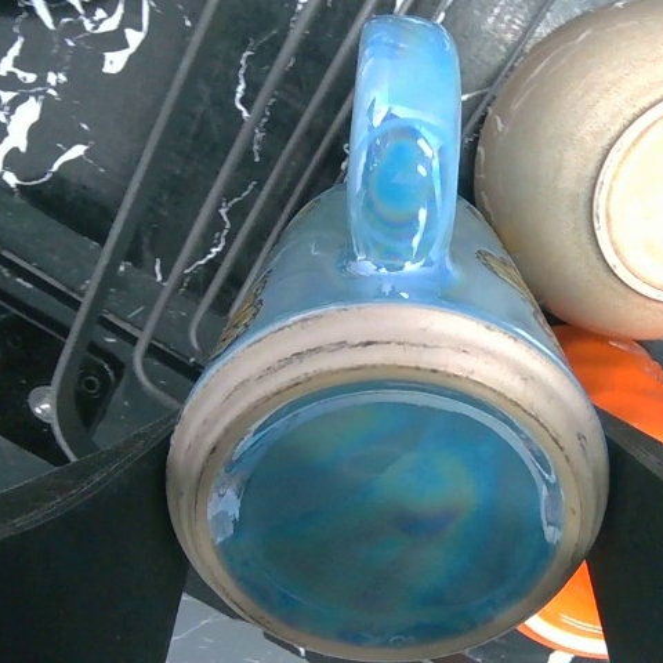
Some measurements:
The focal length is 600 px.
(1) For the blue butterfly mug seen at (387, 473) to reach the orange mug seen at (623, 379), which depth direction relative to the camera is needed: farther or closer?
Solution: Farther.
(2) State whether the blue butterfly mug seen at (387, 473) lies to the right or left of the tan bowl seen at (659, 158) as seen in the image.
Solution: Left.
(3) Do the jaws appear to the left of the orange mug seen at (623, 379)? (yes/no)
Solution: Yes.
